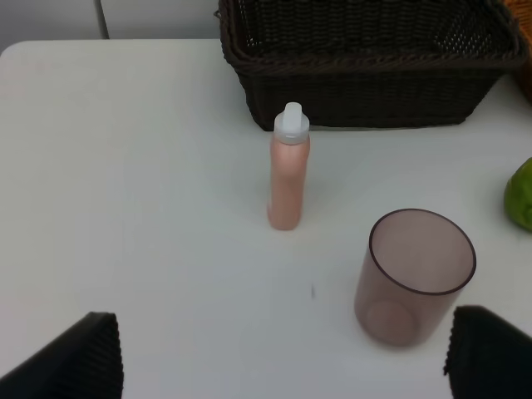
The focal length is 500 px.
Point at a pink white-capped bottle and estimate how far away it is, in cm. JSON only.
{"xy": [288, 168], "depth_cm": 41.0}
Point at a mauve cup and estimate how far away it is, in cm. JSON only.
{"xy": [414, 278], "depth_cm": 40.1}
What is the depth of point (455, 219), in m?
0.490
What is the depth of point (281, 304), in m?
0.423
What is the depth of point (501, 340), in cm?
10.0
